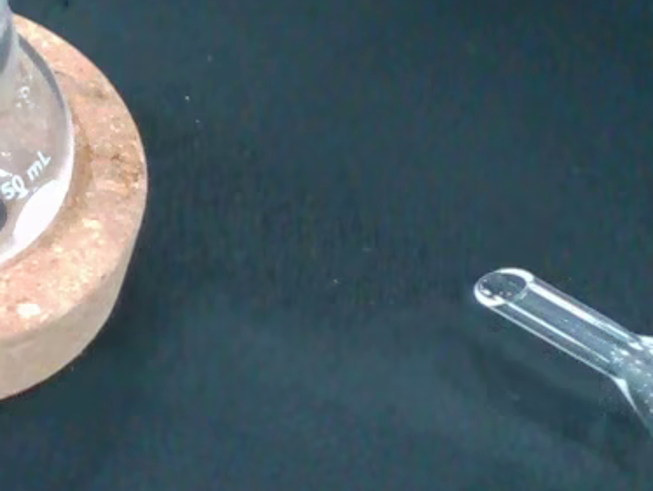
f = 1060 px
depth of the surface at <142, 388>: 21.4cm
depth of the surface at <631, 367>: 24.0cm
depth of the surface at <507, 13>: 31.1cm
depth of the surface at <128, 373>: 21.5cm
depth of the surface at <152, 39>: 26.4cm
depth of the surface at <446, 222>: 26.3cm
